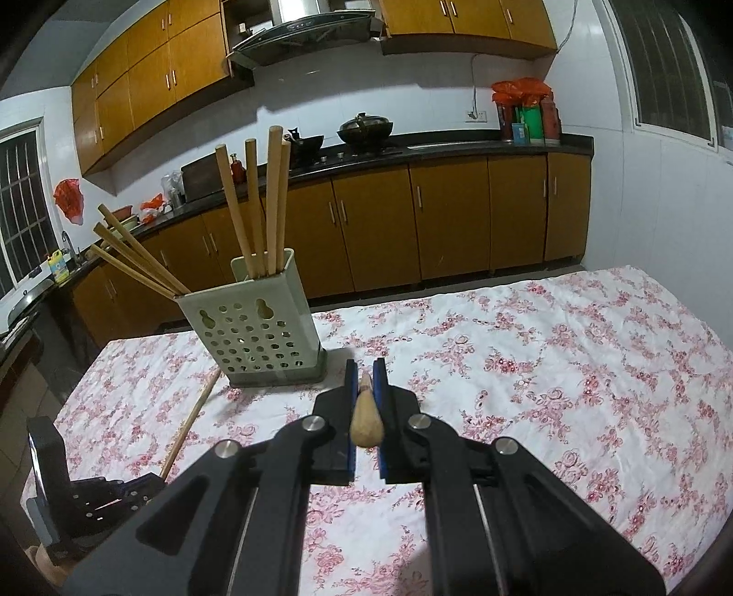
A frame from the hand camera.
I'd like the distance from the camera to pixel (361, 198). [metres]
That's 1.33 m.
I'd like the distance from the camera to pixel (199, 252). [metres]
That's 1.46 m.
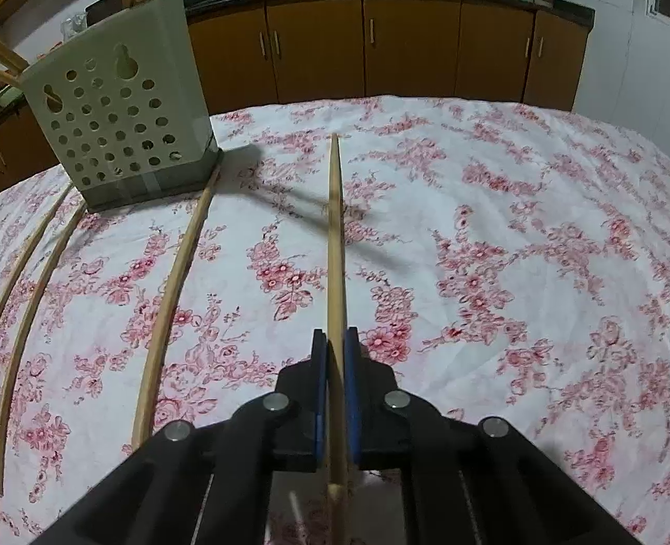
I'd like the distance from the camera to pixel (603, 318). [metres]
That's 0.13 m.
I'd like the distance from the camera to pixel (438, 292). [metres]
That's 0.15 m.
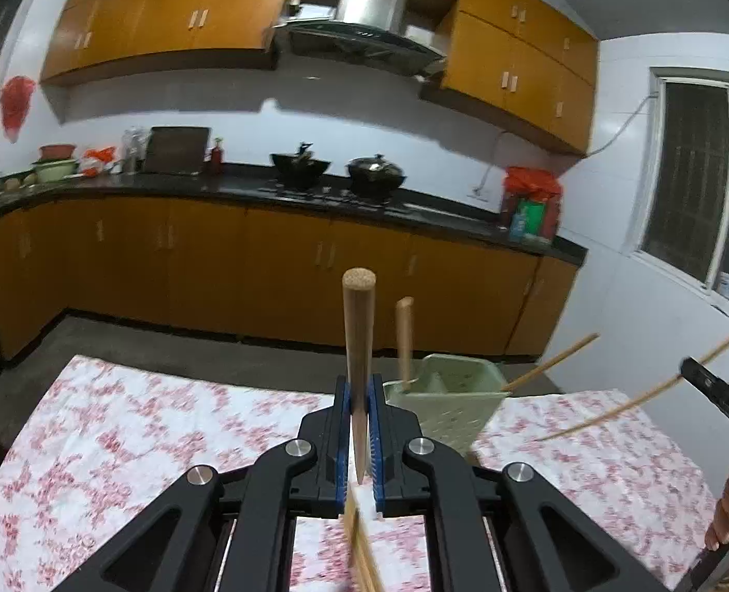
I'd like the distance from the camera to pixel (556, 441). [metres]
That's 0.44 m.
I'd like the distance from the camera to pixel (562, 306). [metres]
That's 1.81 m.
